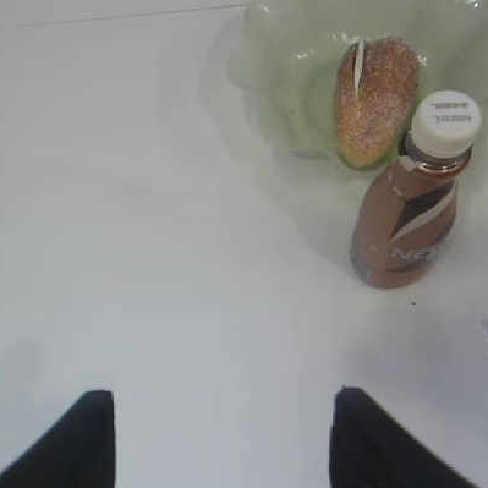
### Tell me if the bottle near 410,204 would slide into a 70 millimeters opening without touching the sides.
yes

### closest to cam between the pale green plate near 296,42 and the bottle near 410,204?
bottle

